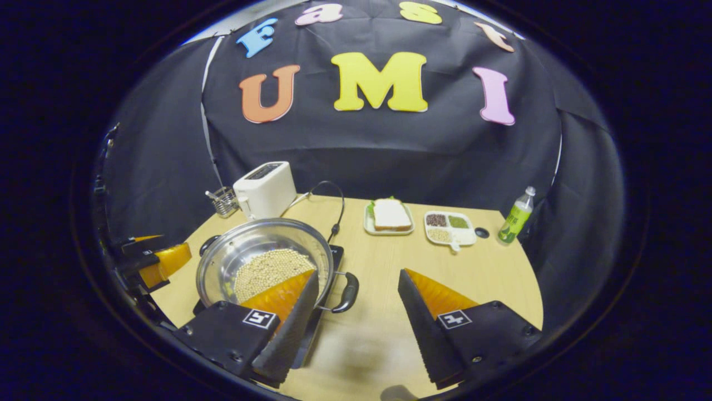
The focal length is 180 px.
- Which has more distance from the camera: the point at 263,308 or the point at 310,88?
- That would be the point at 310,88.
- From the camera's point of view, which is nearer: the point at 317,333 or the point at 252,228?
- That would be the point at 317,333.
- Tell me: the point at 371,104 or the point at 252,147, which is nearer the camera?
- That would be the point at 371,104.
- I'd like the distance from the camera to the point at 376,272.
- That's 0.393 m.
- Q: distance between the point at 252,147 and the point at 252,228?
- About 0.576 m apart.
